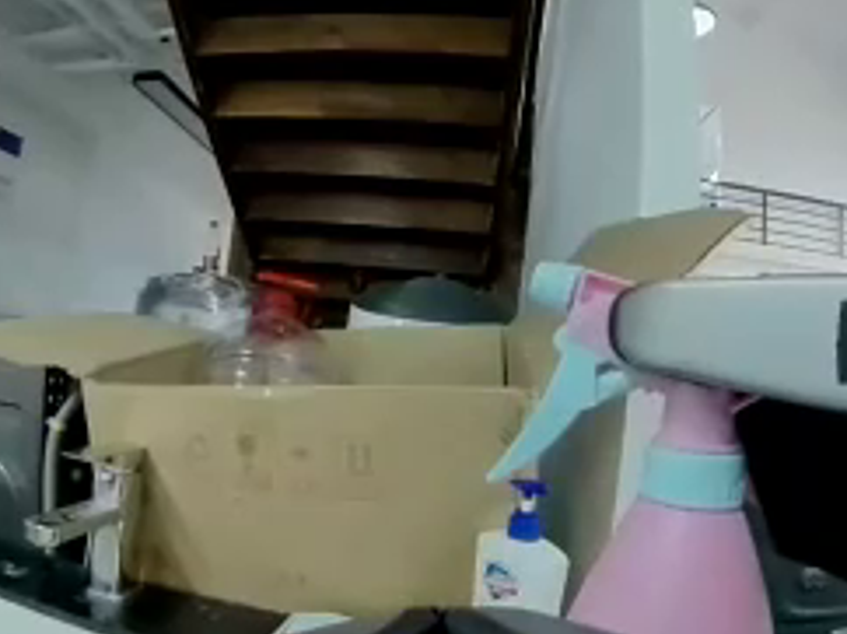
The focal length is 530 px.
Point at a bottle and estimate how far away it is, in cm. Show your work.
Position in the image: (516, 565)
Edges: (477, 539), (561, 550)
Apparent size = sqrt((561 - 477)**2 + (550 - 539)**2) = 85 px
Physical size ~ 7.6 cm
Depth = focal length * physical size / apparent size = 530 * 7.6 / 85 = 47.4 cm
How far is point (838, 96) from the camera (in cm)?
269.8
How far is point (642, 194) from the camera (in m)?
0.740
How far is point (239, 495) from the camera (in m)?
0.532
